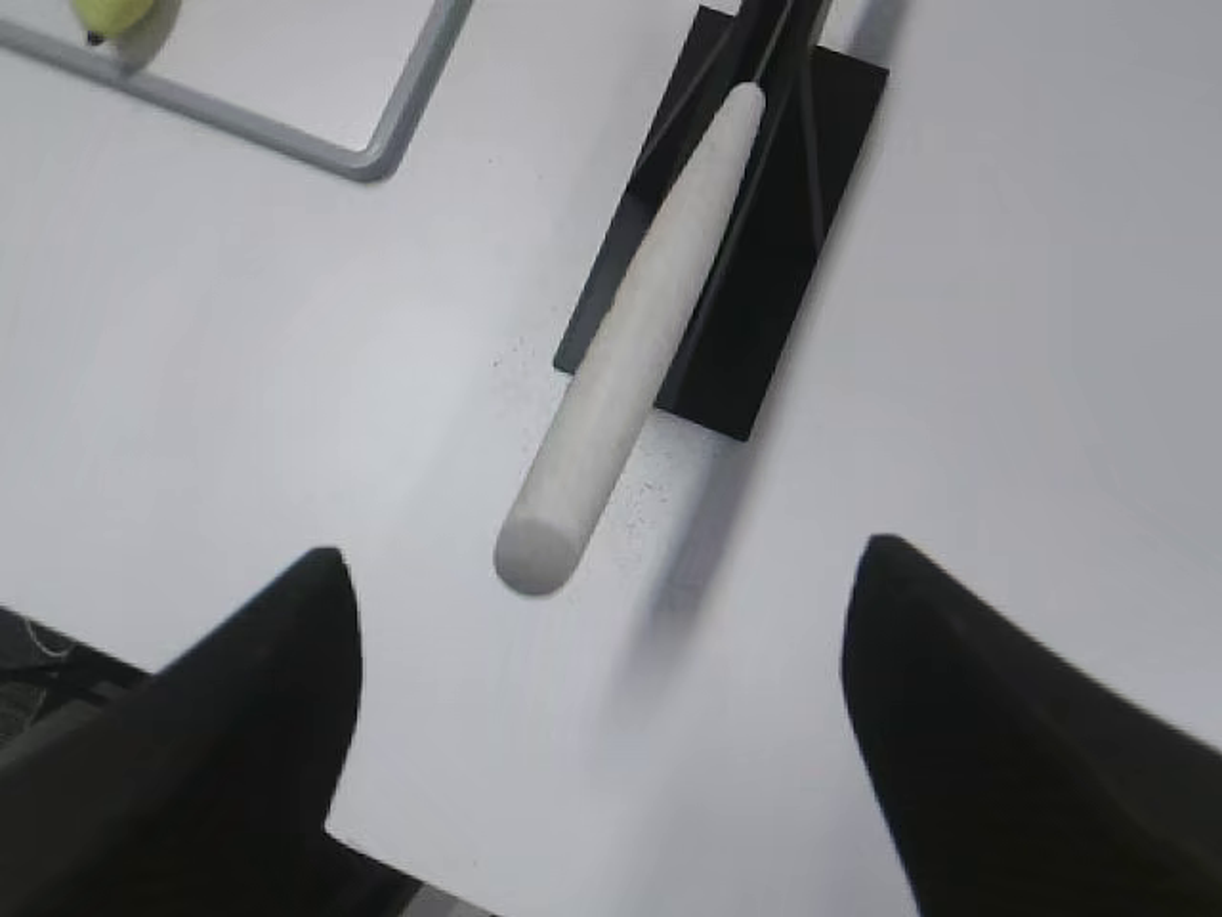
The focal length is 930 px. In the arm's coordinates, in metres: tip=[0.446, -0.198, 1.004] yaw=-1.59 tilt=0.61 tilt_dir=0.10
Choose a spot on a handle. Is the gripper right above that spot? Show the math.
Handle: at (631, 362)
Going straight down, the gripper lands at: (641, 599)
Error right in the picture: about 0.001 m
Error up in the picture: about 0.052 m
Picture right, in the arm's axes = (cos(yaw), sin(yaw)) = (cos(-1.59), sin(-1.59)) = (-0.019, -1.000)
Picture up, in the arm's axes = (-sin(yaw), cos(yaw)) = (1.000, -0.019)
Move = error right * picture right + error up * picture up = 0.001 * (-0.019, -1.000) + 0.052 * (1.000, -0.019) = (0.052, -0.002) m
Goal = tip + move = (0.446, -0.198) + (0.052, -0.002) = (0.498, -0.200) m
Distance to move = sqrt(0.052^2 + (-0.002)^2) = 0.052 m
Lined up (within 0.02 m)? 0.052 >= 0.02, so no
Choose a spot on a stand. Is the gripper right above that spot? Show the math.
Stand: at (795, 247)
Going straight down, the gripper lands at: (641, 599)
Error right in the picture: about 0.059 m
Error up in the picture: about 0.128 m
Picture right, in the arm's axes = (cos(yaw), sin(yaw)) = (cos(-1.59), sin(-1.59)) = (-0.019, -1.000)
Picture up, in the arm's axes = (-sin(yaw), cos(yaw)) = (1.000, -0.019)
Move = error right * picture right + error up * picture up = 0.059 * (-0.019, -1.000) + 0.128 * (1.000, -0.019) = (0.127, -0.061) m
Goal = tip + move = (0.446, -0.198) + (0.127, -0.061) = (0.573, -0.259) m
Distance to move = sqrt(0.127^2 + (-0.061)^2) = 0.141 m
Lined up (within 0.02 m)? 0.141 >= 0.02, so no
